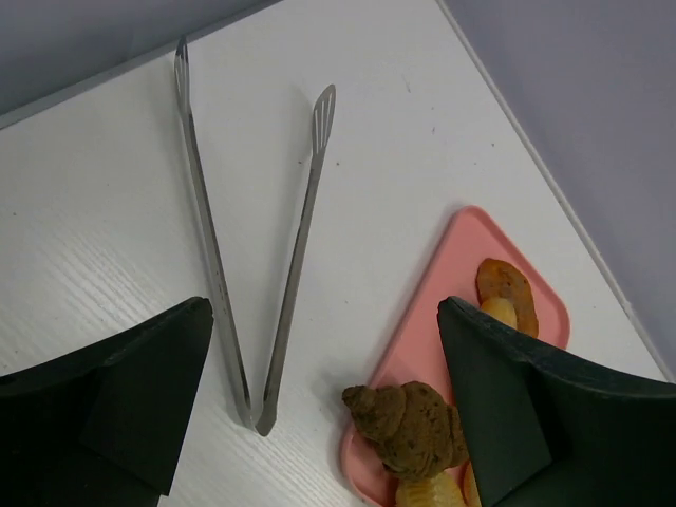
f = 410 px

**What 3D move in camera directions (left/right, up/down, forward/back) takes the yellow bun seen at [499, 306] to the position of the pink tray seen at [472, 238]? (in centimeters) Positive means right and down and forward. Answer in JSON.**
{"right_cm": -0.9, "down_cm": -6.8, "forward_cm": 5.1}

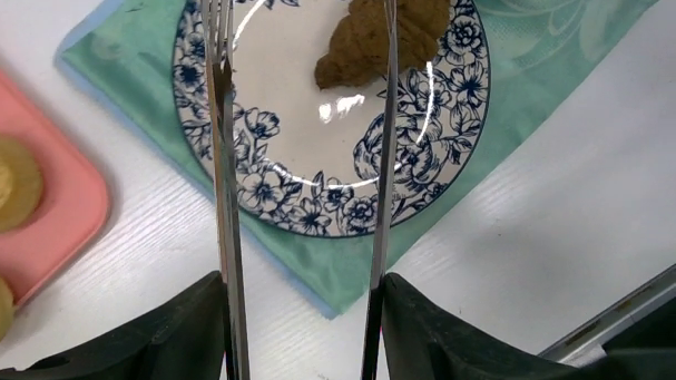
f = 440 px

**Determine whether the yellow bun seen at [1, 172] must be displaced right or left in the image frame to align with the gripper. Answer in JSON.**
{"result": "right"}

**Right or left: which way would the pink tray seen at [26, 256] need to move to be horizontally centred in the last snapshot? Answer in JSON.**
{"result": "right"}

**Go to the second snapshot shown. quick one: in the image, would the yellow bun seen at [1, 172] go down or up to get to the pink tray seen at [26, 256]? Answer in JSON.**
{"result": "down"}

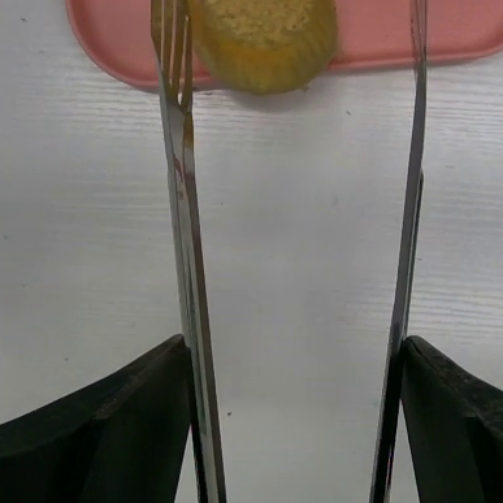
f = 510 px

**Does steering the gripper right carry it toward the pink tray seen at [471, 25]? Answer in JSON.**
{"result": true}

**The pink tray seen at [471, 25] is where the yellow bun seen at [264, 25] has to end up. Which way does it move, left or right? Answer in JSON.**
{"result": "right"}

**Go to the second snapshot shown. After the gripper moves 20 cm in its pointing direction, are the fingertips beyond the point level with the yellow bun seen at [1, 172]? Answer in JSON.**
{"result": true}

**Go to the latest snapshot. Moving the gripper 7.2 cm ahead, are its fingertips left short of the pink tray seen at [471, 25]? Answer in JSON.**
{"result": true}

